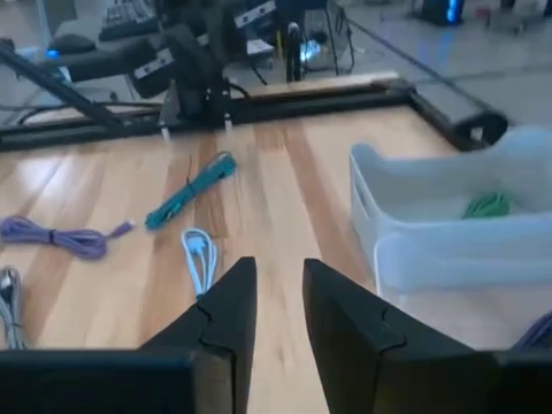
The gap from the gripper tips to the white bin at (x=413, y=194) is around 13.7 inches.
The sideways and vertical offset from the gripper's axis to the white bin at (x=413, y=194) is 6.8 inches to the right and 2.9 inches down.
